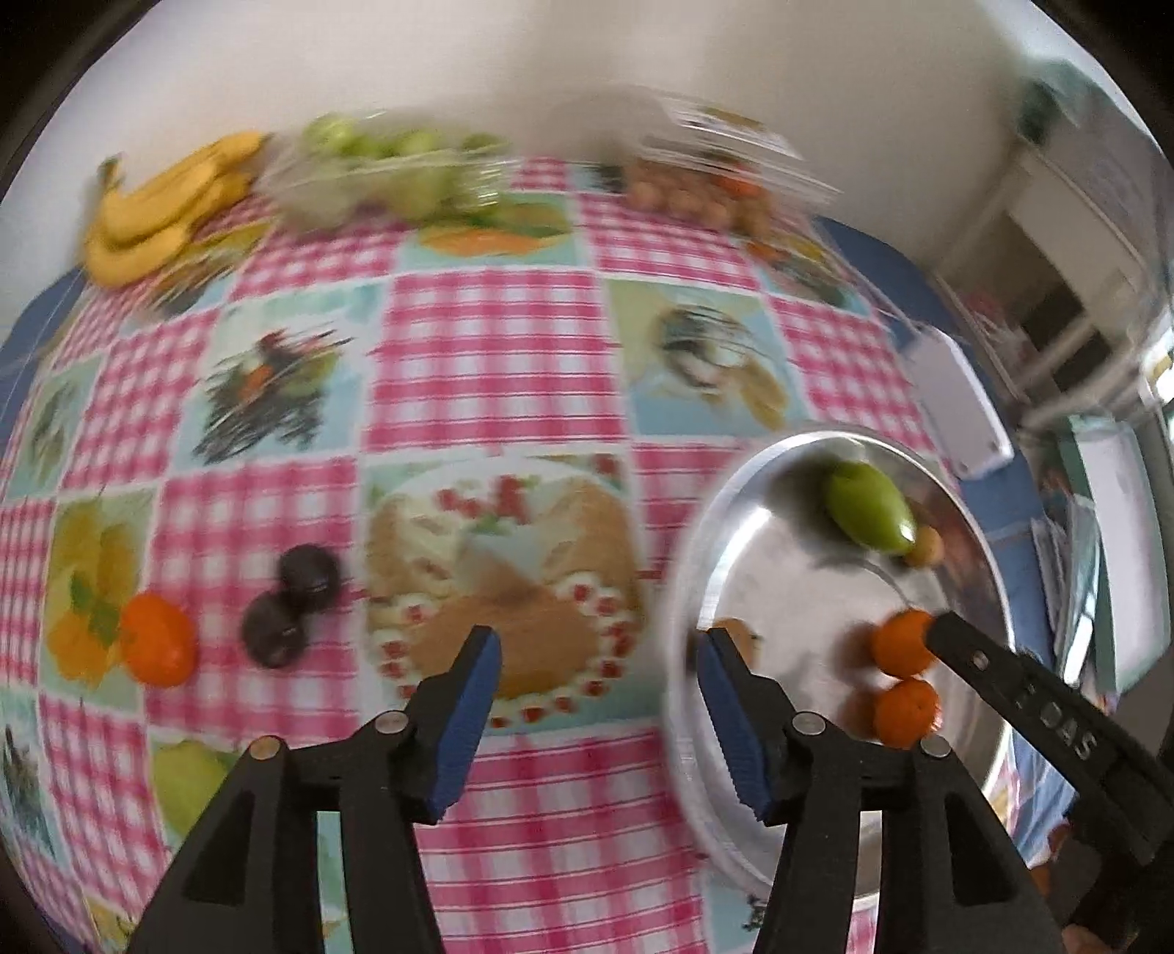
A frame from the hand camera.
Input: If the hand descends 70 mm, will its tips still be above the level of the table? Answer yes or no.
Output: No.
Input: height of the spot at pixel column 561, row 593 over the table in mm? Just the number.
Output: 0
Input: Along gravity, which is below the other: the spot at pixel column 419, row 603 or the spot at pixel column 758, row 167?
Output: spot at pixel column 419, row 603
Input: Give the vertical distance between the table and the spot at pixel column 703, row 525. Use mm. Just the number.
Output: 32
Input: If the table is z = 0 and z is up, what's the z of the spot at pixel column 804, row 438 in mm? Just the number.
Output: 32
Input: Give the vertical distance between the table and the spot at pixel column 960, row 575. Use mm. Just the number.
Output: 16
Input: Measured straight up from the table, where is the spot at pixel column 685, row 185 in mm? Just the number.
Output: 19
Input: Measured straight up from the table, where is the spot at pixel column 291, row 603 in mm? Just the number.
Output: 17
